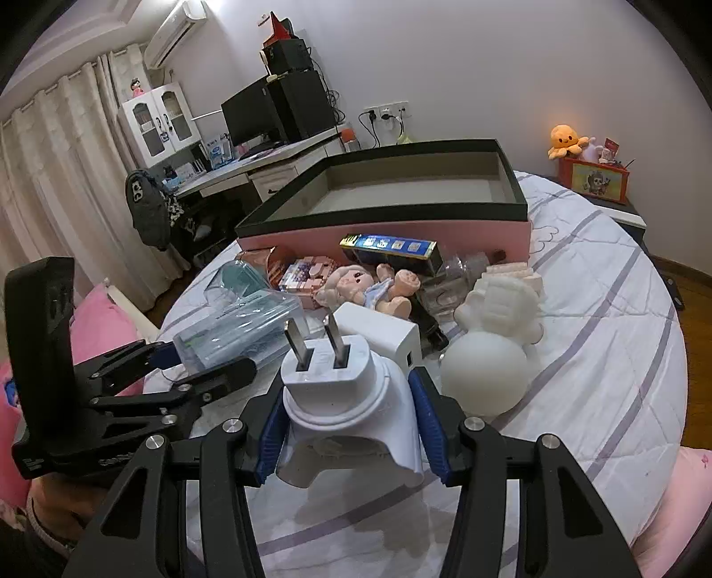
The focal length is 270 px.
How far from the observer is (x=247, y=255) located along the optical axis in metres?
0.248

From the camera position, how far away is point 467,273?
0.179 m

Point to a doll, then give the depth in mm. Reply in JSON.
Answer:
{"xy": [356, 285], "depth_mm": 180}

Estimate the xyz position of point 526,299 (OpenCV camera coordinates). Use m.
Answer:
(0.086, -0.003, 0.115)

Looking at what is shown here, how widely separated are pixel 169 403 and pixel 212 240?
6.117 feet

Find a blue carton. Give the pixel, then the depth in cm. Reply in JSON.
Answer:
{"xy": [392, 249], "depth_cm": 18.1}

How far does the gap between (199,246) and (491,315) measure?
1.940m

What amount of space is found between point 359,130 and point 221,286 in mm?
1447

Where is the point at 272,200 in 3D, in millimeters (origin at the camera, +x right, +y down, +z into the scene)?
(-99, -133, 320)

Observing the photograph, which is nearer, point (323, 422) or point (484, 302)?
point (323, 422)

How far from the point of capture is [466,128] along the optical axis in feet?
3.397

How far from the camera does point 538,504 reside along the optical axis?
0.043 meters

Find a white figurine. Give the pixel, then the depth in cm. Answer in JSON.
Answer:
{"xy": [494, 338], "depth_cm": 11.5}

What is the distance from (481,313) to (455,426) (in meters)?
0.070

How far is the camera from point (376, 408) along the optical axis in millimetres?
79

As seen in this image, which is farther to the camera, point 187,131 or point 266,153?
point 187,131

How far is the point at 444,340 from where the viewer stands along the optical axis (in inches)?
6.30

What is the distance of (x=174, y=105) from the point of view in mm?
1517

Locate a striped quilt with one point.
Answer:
(601, 311)

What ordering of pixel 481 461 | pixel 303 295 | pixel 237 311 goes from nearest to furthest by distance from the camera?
pixel 481 461
pixel 237 311
pixel 303 295

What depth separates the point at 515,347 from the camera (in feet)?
0.366

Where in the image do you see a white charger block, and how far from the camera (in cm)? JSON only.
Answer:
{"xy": [383, 329], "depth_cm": 14.2}
